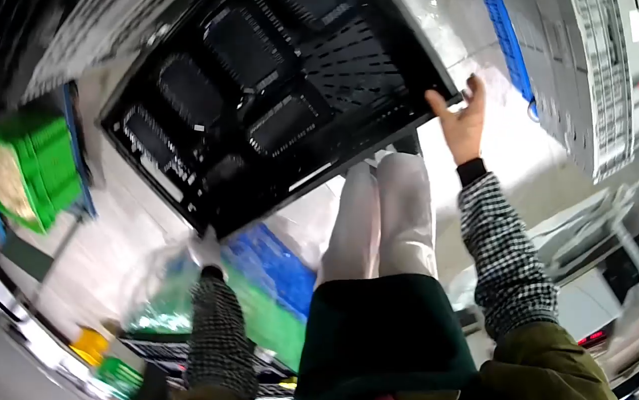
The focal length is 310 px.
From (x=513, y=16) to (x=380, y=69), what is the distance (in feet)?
1.201

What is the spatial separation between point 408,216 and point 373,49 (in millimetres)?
367

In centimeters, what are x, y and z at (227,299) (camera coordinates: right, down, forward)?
(-16.7, 18.2, 53.0)

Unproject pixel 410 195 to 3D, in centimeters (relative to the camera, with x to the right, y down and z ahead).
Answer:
(22.2, -0.8, 73.9)

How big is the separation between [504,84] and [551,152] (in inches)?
13.62

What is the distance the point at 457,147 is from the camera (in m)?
0.418

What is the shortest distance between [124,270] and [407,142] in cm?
166.4

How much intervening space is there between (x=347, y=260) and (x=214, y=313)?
330 mm

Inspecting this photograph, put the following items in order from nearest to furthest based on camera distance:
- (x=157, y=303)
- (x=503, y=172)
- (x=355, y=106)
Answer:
(x=355, y=106), (x=157, y=303), (x=503, y=172)

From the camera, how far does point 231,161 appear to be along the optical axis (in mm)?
629

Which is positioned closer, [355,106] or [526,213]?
[355,106]

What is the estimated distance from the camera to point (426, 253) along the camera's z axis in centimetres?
63.3

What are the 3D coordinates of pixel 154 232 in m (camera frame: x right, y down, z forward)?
(-0.786, 0.173, 1.328)

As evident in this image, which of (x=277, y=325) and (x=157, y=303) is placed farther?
(x=277, y=325)

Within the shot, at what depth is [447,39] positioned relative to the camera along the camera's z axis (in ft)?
2.515

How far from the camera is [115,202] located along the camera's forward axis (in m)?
1.318

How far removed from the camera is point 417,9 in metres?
0.743

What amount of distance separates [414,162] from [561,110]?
0.450 meters

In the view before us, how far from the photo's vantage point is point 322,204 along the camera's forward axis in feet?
3.815

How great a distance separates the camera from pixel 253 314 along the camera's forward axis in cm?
96.6

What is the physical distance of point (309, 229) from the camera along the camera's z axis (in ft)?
4.024

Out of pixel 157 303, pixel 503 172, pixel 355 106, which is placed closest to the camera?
pixel 355 106
